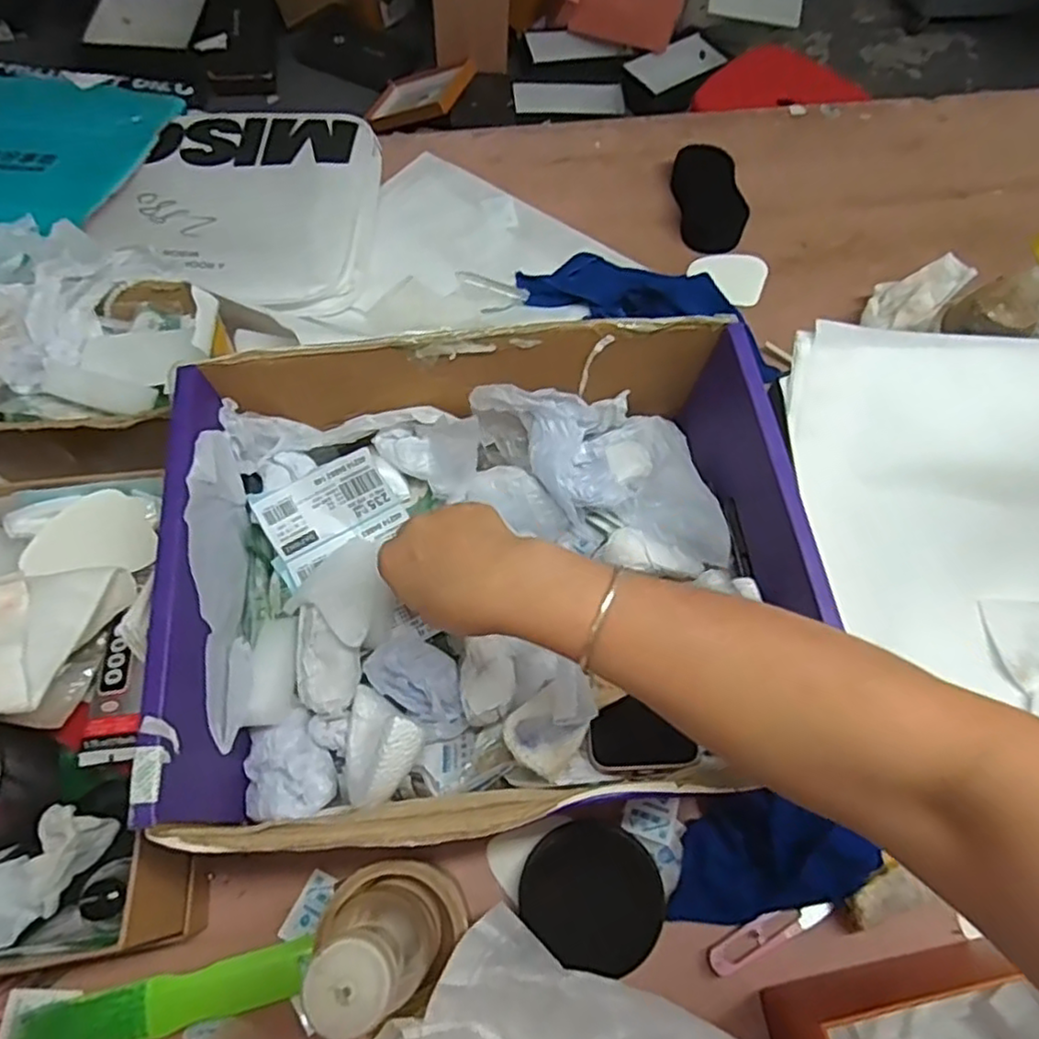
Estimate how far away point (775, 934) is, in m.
0.46
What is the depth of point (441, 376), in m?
0.42
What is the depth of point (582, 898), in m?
0.46
